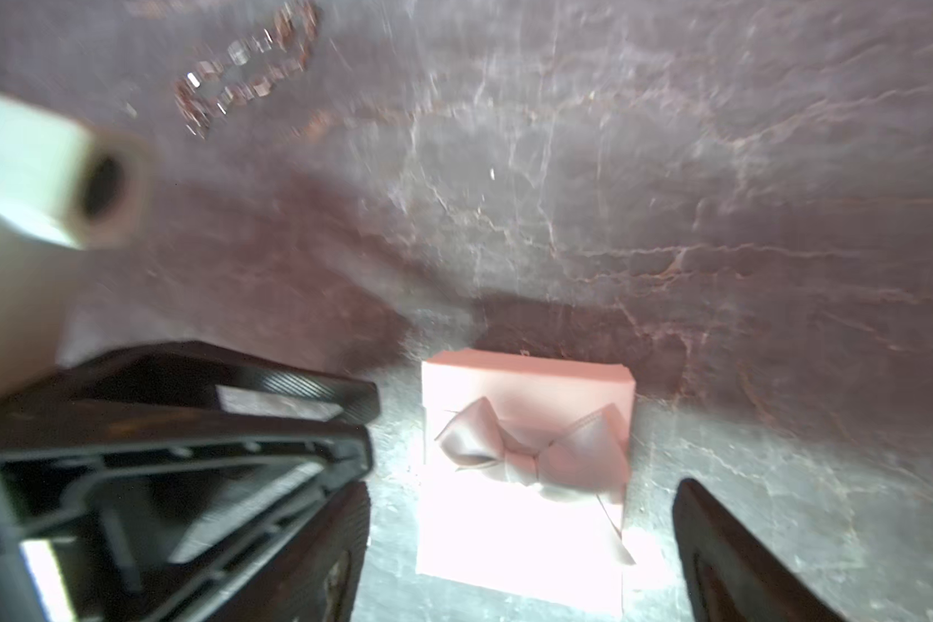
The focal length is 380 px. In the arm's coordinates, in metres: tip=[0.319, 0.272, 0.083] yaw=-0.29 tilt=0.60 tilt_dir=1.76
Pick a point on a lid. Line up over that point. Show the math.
Lid: at (526, 532)
Going straight down, the gripper lands at: (543, 465)
Offset right in the image ≈ -0.007 m
Offset up in the image ≈ -0.022 m
Image right, in the arm's axes = (cos(yaw), sin(yaw)) = (cos(-0.29), sin(-0.29)) = (0.958, -0.286)
Image up, in the arm's axes = (-sin(yaw), cos(yaw)) = (0.286, 0.958)
Move = offset right × image right + offset up × image up = -0.007 × (0.958, -0.286) + (-0.022) × (0.286, 0.958) = (-0.013, -0.019) m
Goal = tip + move = (0.319, 0.272) + (-0.013, -0.019) = (0.306, 0.253) m
Length of the move = √((-0.013)² + (-0.019)²) = 0.023 m
Lined up to begin with (within 0.02 m)? 0.023 ≥ 0.02, so no
